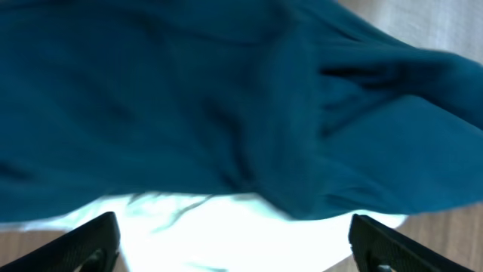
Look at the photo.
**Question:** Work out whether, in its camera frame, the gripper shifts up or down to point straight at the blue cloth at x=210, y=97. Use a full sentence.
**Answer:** To point straight at the blue cloth at x=210, y=97, the robot's hand shifts in its camera picture up.

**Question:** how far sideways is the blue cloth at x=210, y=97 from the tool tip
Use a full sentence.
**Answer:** Measured sideways from the fingers, the position of the blue cloth at x=210, y=97 is 2.2 centimeters left.

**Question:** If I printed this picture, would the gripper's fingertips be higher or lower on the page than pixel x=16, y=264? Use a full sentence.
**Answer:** In the picture, the gripper's fingertips appear higher than pixel x=16, y=264.

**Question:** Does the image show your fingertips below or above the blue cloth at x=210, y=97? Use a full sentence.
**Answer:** The fingertips appear below the blue cloth at x=210, y=97 in the image.

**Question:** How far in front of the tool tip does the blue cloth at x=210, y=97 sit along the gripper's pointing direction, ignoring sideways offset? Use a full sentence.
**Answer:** Ignoring sideways offset, the blue cloth at x=210, y=97 is ahead of the fingertips along the gripper's pointing direction by 10.8 centimeters.

